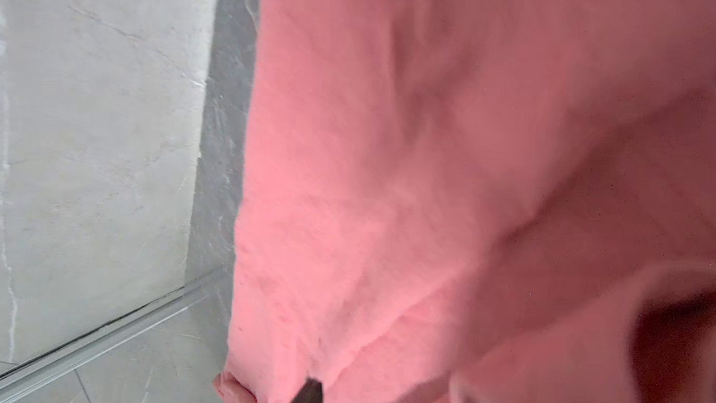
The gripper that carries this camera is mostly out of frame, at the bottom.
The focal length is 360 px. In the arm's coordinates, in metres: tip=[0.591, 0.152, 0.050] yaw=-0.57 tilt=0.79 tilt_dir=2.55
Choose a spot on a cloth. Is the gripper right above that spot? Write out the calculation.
Cloth: pixel (587, 221)
Going straight down, the gripper lands at: (472, 329)
Offset right in the picture ≈ 0.025 m
Offset up in the picture ≈ 0.048 m
Picture right, in the arm's axes = (cos(yaw), sin(yaw)) = (cos(-0.57), sin(-0.57)) = (0.842, -0.540)
Picture up, in the arm's axes = (-sin(yaw), cos(yaw)) = (0.540, 0.842)
Move = offset right × picture right + offset up × picture up = 0.025 × (0.842, -0.540) + 0.048 × (0.540, 0.842) = (0.047, 0.027) m
New position = tip + move = (0.591, 0.152) + (0.047, 0.027) = (0.638, 0.179) m
Distance to move = √(0.047² + 0.027²) = 0.054 m
Lined up (within 0.02 m)? 0.054 ≥ 0.02, so no
